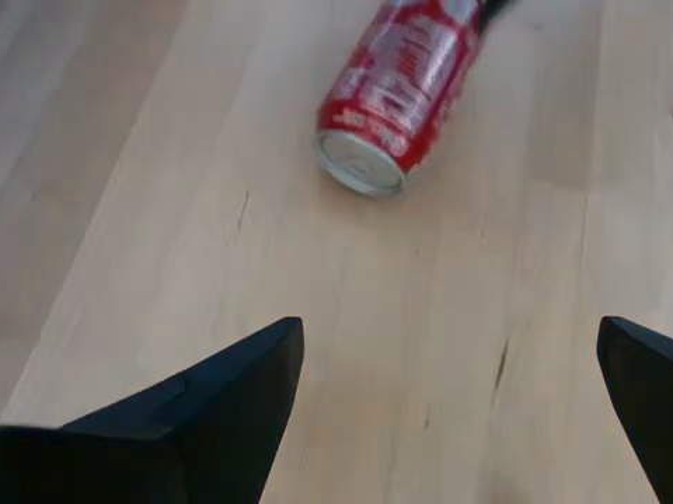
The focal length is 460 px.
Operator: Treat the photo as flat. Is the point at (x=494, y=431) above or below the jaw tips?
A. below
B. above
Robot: A.
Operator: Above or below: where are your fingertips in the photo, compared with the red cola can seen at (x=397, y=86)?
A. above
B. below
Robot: B.
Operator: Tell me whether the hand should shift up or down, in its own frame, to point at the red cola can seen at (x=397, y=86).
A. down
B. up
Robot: B.
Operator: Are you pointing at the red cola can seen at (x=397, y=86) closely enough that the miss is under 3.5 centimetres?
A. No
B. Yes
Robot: A.
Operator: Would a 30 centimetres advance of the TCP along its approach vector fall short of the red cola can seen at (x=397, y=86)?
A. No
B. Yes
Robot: A.
